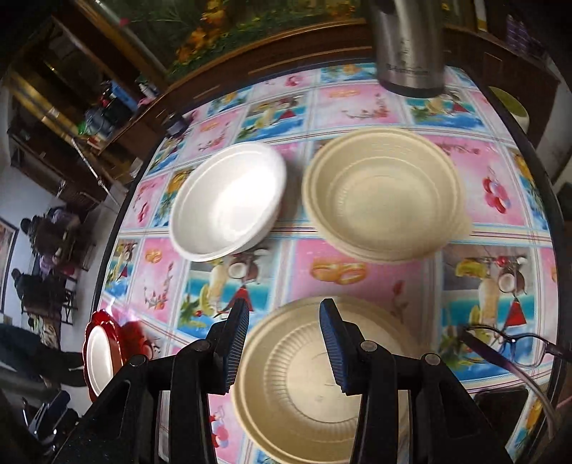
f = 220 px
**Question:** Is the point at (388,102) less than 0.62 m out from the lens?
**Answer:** Yes

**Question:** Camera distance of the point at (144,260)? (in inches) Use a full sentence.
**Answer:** The estimated depth of the point at (144,260) from the camera is 13.0 in.

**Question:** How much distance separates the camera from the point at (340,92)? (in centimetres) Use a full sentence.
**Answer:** The distance between the lens and the point at (340,92) is 30.1 cm.

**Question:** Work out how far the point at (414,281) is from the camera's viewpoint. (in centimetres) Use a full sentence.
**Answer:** The point at (414,281) appears at a camera distance of 16.9 cm.

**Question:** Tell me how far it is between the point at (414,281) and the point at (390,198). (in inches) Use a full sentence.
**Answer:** The straight-line distance between the point at (414,281) and the point at (390,198) is 3.5 in.

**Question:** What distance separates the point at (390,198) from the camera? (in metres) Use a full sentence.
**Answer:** From where the picture was taken, the point at (390,198) is about 0.205 m away.

